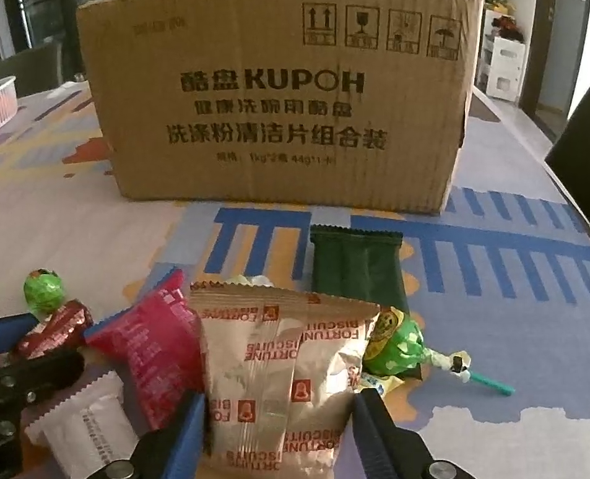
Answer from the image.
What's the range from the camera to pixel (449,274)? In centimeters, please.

20.3 centimeters or so.

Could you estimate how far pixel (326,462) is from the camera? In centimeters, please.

9.7 centimeters from the camera.

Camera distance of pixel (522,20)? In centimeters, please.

Roughly 260.0 centimeters from the viewpoint.

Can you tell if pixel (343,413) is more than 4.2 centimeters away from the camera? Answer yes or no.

yes

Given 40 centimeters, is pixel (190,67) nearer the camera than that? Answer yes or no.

yes

